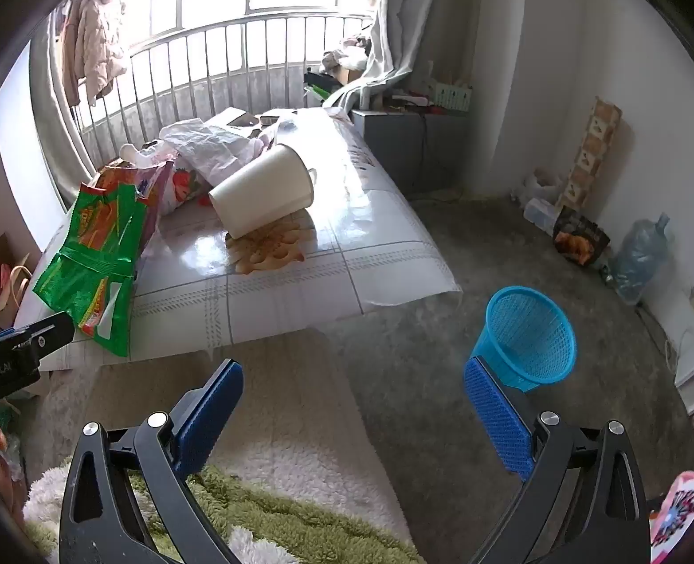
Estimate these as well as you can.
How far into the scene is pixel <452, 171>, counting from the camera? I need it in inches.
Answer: about 46.6 in
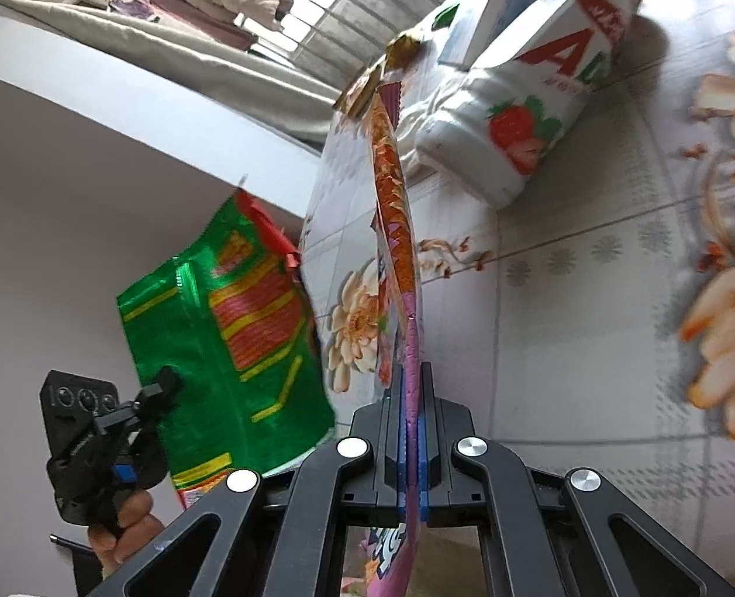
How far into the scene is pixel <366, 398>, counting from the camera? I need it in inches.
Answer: about 9.7 in
